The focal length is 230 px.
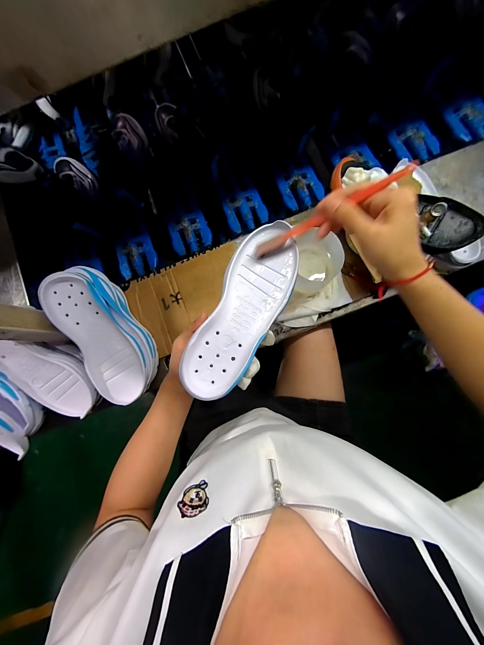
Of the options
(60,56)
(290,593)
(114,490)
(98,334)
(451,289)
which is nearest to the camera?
(290,593)

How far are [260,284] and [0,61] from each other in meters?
0.289

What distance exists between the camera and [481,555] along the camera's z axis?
158mm

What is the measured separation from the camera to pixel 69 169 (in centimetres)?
56.3

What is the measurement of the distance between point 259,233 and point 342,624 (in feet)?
1.114

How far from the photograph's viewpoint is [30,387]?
15.81 inches

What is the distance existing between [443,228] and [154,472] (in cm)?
59.0

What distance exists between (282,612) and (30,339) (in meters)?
0.465

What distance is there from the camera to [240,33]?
1.839 ft

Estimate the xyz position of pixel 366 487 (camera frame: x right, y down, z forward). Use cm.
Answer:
(11.3, 14.9, 20.4)

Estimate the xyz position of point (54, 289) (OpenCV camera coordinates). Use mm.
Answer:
(-290, -51, 350)

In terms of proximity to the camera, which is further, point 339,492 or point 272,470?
point 272,470

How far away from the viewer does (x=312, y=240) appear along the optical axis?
1.472ft

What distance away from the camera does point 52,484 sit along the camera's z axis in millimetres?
1238

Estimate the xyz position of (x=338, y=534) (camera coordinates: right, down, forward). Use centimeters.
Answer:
(7.0, 15.4, 16.4)

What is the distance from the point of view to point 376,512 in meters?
0.189

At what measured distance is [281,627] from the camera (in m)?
0.131

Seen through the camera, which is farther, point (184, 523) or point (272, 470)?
point (272, 470)

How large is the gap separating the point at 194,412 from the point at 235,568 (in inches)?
17.71

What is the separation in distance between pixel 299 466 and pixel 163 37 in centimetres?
41.8

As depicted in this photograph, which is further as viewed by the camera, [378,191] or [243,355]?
[243,355]

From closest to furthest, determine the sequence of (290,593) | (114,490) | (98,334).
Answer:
(290,593), (114,490), (98,334)

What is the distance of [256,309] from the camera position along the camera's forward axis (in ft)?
0.987
